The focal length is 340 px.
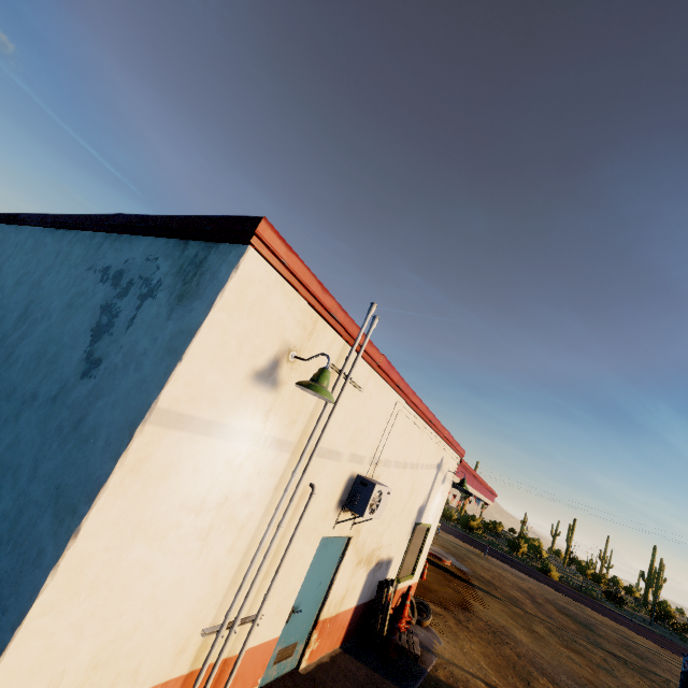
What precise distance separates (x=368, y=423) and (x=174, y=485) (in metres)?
3.28

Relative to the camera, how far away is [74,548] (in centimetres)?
247

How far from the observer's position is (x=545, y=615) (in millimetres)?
17906

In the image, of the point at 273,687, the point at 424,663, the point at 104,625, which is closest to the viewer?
the point at 104,625

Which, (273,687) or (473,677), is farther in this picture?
(473,677)

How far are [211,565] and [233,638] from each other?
1.34 metres

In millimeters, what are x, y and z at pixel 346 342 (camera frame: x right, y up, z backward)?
(36, 22, -4656)

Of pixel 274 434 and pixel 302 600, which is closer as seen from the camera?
pixel 274 434

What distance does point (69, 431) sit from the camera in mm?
3074

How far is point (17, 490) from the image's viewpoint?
3.03m

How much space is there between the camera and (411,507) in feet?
28.0

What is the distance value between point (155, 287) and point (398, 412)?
4.64m

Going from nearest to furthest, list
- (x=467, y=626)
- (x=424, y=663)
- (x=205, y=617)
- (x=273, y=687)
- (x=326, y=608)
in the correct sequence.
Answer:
(x=205, y=617) → (x=273, y=687) → (x=326, y=608) → (x=424, y=663) → (x=467, y=626)

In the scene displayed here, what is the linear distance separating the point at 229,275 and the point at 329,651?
7.30 metres

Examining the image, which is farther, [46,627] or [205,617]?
[205,617]

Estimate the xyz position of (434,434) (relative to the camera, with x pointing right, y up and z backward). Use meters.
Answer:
(2.32, -2.32, -8.80)

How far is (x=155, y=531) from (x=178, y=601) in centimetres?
96

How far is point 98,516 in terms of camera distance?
2.55 metres

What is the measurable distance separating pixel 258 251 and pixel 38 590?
2977 millimetres

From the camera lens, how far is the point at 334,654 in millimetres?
6562

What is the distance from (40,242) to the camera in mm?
6195

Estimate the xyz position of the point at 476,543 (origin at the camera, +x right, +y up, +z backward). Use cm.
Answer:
(1252, -1880, -3244)

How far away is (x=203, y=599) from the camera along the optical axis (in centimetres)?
359
